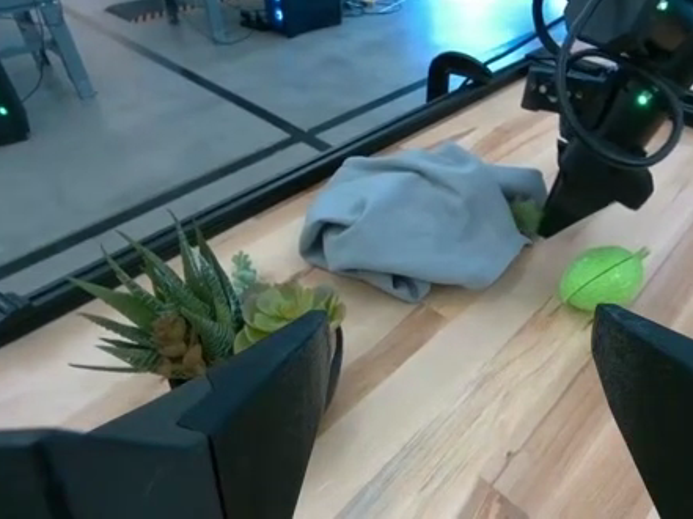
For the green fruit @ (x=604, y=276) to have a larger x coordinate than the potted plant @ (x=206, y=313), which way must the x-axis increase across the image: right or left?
right
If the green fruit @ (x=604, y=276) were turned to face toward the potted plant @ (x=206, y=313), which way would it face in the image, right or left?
left
